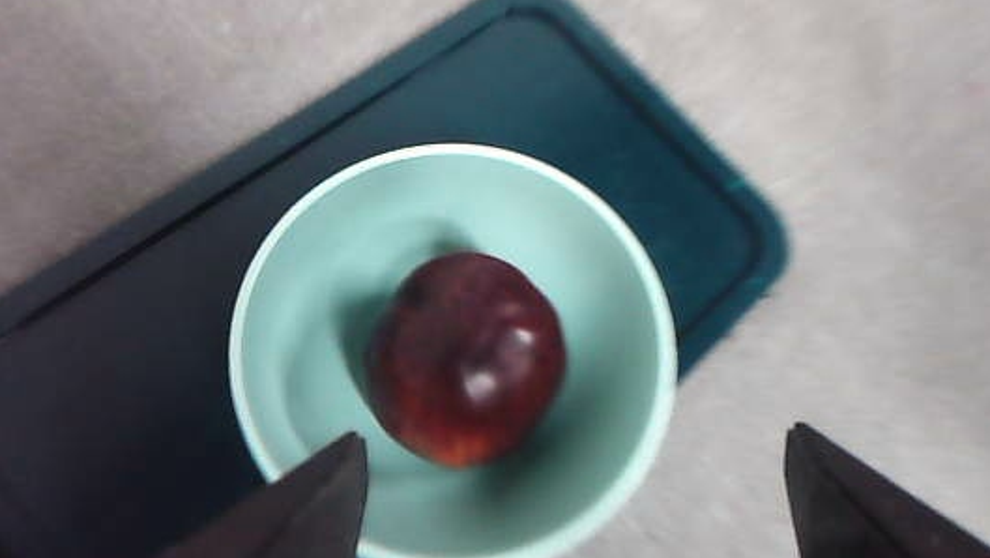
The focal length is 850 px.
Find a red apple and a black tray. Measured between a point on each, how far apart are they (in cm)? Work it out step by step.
Red apple: at (466, 345), depth ≈ 23.6 cm
Black tray: at (105, 452), depth ≈ 25.5 cm
Gap across the image ≈ 11.5 cm
Depth gap = 25.5 - 23.6 = 1.9 cm
Distance = √(gap across the image² + depth gap²) = √(11.5² + 1.9²) = 11.7 cm
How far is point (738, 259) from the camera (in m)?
0.331
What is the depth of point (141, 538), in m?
0.248
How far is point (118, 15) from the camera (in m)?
0.312
